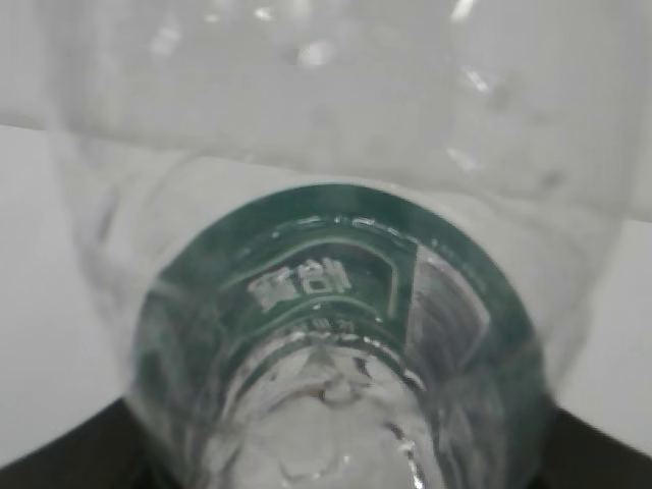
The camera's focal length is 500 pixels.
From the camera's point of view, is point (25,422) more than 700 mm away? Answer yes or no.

no

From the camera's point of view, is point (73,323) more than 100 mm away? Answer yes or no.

yes

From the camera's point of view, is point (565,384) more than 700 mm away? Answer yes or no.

no

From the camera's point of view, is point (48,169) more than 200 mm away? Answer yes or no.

yes

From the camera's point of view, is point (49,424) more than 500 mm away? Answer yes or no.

no

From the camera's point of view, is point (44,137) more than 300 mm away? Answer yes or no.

yes

